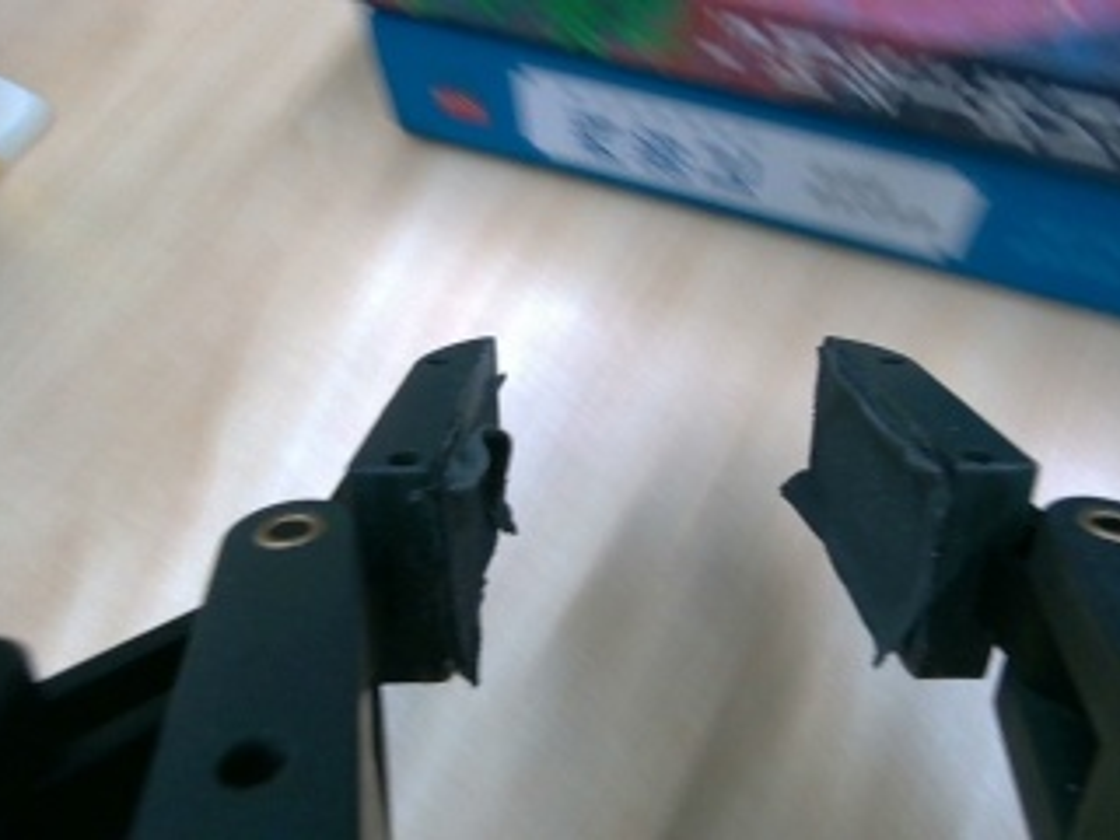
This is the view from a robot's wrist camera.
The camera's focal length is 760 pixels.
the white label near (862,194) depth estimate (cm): 13.1
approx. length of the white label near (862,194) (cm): 8.7
